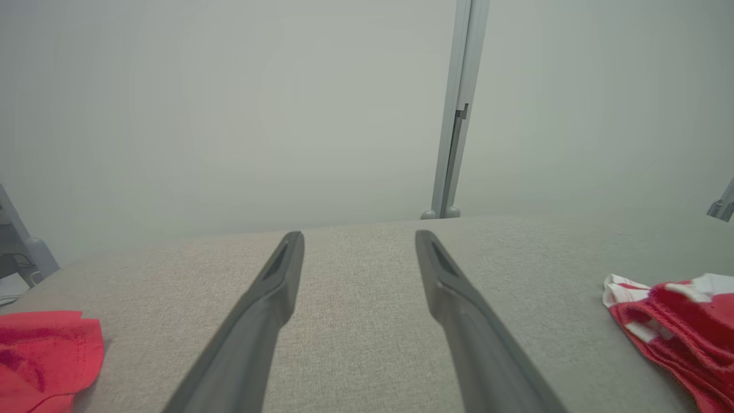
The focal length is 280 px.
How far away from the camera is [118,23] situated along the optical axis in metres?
0.470

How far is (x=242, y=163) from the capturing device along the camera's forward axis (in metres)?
0.621

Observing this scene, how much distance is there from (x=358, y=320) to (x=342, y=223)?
0.489m

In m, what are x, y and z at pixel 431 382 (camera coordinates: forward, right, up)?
(0.194, 0.045, -0.113)

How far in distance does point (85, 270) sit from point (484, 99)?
769mm

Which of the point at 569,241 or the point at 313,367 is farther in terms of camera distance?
the point at 569,241

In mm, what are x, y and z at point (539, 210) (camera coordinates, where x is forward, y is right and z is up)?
(805, 499, 28)

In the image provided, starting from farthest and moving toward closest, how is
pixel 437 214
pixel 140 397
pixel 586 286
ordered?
pixel 437 214 > pixel 586 286 > pixel 140 397

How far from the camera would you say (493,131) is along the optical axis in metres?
0.680

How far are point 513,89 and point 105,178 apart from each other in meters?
0.929

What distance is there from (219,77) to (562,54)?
28.97 inches

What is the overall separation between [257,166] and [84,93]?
0.341 meters

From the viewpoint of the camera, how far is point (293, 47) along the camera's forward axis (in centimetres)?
53.3

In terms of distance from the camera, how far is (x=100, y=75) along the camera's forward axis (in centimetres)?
50.1

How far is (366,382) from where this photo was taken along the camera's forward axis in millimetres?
195

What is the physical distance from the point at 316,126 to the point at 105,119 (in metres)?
0.417

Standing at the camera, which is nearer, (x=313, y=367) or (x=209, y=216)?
(x=313, y=367)

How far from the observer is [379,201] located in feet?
2.352

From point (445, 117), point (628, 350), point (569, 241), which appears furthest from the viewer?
point (445, 117)

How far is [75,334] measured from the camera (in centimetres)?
20.7

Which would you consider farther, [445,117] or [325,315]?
[445,117]

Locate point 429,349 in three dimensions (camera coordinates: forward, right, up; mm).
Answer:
(217, 49, -100)

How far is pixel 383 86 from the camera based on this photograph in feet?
1.938
